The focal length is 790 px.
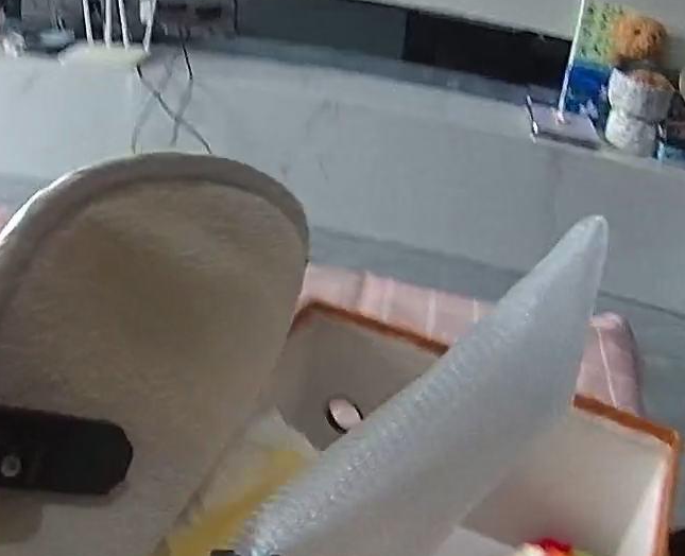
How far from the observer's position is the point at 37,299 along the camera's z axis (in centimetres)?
16.1

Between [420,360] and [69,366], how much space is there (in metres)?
0.26

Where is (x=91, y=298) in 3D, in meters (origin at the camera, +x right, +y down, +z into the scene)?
(-0.055, 0.004, 0.171)

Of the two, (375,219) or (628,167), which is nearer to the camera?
(628,167)

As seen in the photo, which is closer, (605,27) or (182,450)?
(182,450)

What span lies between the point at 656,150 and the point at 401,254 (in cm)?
60.8

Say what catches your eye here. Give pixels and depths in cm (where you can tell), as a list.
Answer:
- box (655, 520): 32.1 cm
- white bubble-wrap sheet (475, 393)

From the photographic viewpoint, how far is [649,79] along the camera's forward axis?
157.3cm

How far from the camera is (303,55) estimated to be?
6.049 ft

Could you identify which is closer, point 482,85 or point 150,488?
point 150,488

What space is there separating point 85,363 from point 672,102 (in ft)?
5.53

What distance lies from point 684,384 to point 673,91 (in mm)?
620

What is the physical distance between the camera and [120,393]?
7.25 inches

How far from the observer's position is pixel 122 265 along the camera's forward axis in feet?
0.57

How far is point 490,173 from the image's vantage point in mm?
1626

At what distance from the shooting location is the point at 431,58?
1805 mm

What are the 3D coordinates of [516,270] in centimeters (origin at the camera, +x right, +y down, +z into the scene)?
(37.6, -2.2, 170.2)

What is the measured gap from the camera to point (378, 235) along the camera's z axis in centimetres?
173.5
